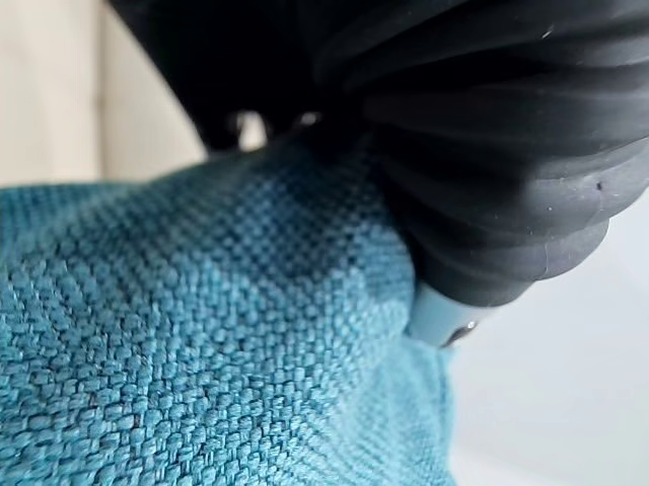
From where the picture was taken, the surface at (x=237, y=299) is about six centimetres away.
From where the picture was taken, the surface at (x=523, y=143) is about five centimetres away.
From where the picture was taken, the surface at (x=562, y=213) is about six centimetres away.
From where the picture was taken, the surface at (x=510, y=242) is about six centimetres away.
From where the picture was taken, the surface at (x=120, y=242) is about six centimetres away.
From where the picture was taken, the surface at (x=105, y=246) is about six centimetres away.
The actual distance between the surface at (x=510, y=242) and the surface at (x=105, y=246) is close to eight centimetres.
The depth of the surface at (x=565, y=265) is seven centimetres.
